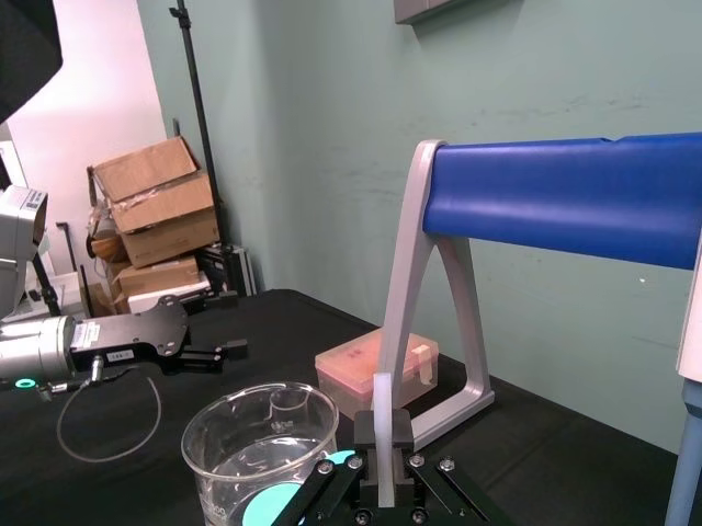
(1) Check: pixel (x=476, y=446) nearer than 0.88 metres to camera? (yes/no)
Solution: yes
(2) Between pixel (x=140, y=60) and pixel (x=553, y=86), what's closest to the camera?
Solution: Pixel (x=553, y=86) is closer.
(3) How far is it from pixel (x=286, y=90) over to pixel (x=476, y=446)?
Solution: The distance is about 1.140 metres.
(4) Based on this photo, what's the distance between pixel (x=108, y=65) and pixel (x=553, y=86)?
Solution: It comes to 2.376 metres.
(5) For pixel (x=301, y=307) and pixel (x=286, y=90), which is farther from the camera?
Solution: Pixel (x=286, y=90), it's more distant.
